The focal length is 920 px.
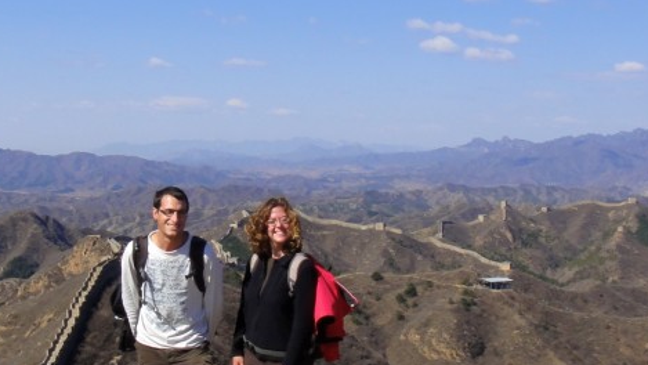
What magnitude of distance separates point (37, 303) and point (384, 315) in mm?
20615

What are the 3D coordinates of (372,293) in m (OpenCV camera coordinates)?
(2.95, 6.94, 56.91)

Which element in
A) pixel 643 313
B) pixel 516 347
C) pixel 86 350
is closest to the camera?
pixel 86 350

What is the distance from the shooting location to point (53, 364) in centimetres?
3102

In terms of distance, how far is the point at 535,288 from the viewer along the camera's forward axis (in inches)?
2730

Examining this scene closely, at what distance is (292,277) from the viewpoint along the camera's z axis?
603cm

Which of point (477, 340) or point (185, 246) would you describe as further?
point (477, 340)

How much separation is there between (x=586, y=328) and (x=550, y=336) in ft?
11.5

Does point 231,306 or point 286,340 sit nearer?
point 286,340

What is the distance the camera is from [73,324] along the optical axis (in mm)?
34606

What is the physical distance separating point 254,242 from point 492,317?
159ft

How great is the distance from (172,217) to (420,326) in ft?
149

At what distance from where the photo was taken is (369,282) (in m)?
60.2

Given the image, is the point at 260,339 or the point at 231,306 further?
the point at 231,306

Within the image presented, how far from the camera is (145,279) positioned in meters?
6.14

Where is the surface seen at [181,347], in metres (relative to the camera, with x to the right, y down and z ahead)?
(-0.97, 1.13, 6.20)

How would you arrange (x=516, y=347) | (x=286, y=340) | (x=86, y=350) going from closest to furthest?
(x=286, y=340)
(x=86, y=350)
(x=516, y=347)

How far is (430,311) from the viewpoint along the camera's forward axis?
171ft

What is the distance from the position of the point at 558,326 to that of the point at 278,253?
50.0 metres

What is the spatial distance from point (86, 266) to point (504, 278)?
102ft

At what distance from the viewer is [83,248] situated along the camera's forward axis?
59579 millimetres

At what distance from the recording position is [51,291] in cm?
4477

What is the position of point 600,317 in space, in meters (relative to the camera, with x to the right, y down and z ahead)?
(16.45, 8.12, 55.76)
